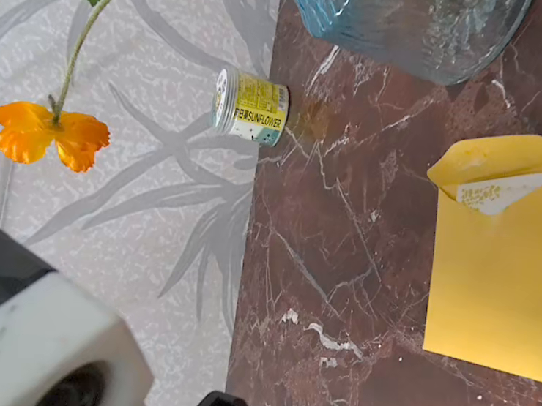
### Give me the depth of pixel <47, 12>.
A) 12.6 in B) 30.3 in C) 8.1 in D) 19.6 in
B

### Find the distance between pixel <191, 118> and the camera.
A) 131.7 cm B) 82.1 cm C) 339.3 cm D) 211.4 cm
B

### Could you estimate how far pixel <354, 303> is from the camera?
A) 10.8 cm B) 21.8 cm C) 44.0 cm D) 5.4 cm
C

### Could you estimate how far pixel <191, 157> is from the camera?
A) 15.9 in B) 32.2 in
B

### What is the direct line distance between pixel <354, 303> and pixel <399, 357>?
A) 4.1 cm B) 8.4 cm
B

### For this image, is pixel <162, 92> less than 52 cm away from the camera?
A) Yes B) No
B

